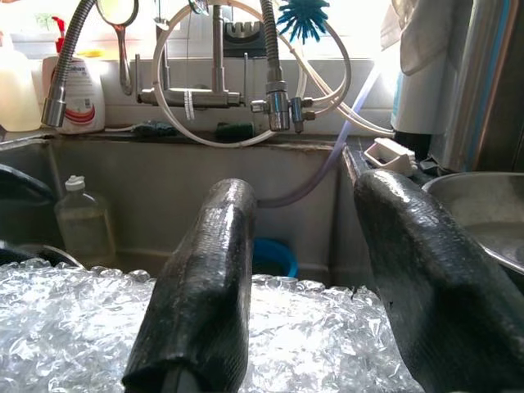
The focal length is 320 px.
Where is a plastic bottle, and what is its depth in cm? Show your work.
Pixel: (83, 221)
Opposite edges: (59, 226), (108, 216)
Size in the image = √((108 − 59)² + (226 − 216)²) = 50 px
Actual size ≈ 8.2 cm
Distance = focal length × actual size / size in the image = 320 × 8.2 / 50 = 52.5 cm
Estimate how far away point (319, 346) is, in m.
0.100
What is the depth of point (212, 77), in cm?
51.8
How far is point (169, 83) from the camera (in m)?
0.538
